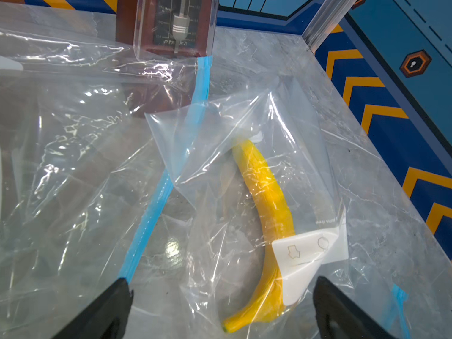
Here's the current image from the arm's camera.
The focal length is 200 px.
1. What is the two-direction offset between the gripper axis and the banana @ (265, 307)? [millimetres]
You'd move 38mm right and 91mm down.
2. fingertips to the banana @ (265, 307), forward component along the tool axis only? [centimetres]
Roughly 5cm ahead of the tips.
